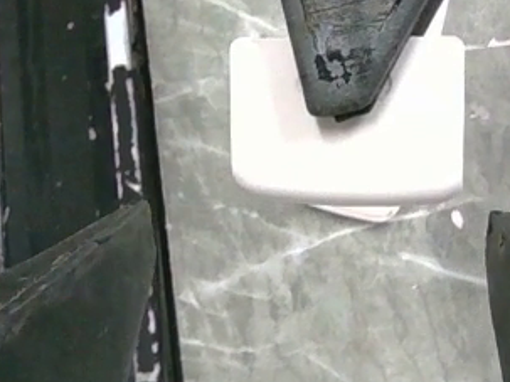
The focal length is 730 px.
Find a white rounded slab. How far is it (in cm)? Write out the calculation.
Pixel: (345, 138)
Edge pixels: (232, 125), (464, 121)
Span in pixels = √((464 − 232)² + (125 − 121)²) = 232 px
Physical span ≈ 4.8 cm
Distance from the camera = focal length × physical span / span in pixels = 730 × 4.8 / 232 = 15.1 cm
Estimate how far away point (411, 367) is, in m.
0.327
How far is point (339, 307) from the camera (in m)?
0.329
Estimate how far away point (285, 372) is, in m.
0.320
